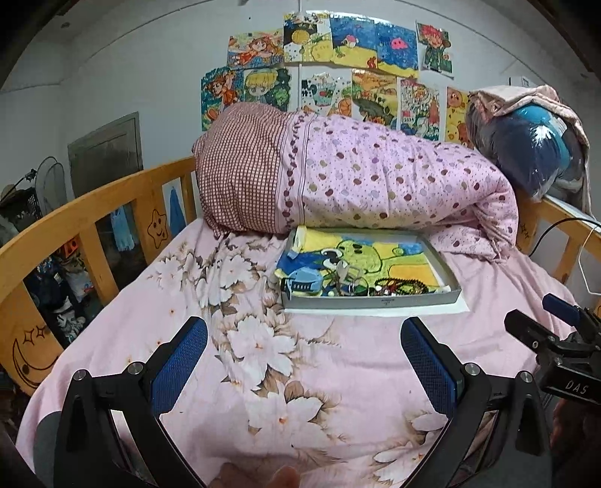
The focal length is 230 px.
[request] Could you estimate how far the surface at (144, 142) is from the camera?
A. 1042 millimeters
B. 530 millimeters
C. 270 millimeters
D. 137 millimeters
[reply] A
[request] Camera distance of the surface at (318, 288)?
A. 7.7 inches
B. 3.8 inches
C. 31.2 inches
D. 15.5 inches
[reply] D
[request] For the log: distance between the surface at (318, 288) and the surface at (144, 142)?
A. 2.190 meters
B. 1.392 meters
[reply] B
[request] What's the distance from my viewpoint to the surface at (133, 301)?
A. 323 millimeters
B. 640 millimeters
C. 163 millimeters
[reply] A
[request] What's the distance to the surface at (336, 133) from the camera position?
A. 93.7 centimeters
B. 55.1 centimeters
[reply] B
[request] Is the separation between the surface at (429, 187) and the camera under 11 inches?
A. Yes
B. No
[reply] B
